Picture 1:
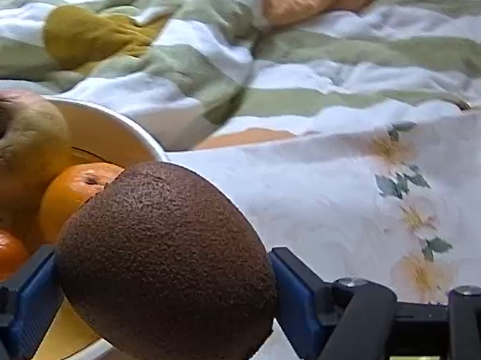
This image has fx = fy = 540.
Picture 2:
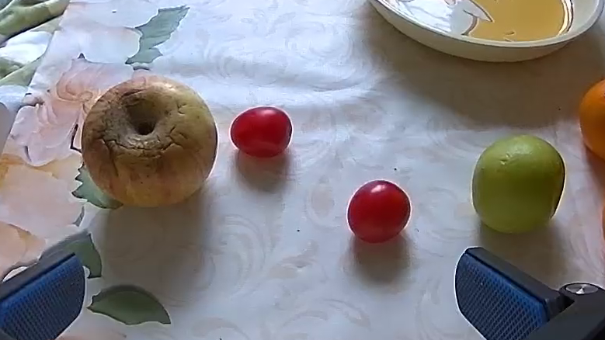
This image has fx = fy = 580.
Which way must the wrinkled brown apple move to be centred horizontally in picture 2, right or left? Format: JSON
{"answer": "right"}
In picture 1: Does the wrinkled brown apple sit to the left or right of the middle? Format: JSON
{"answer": "left"}
